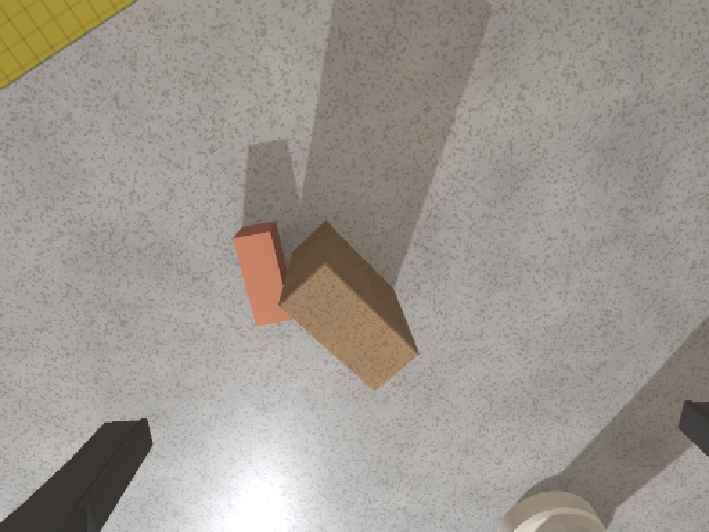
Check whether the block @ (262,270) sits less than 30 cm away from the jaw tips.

yes

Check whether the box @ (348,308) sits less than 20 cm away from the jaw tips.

yes

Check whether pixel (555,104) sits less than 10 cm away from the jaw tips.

no

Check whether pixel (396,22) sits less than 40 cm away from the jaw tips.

yes

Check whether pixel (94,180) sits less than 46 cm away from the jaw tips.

yes

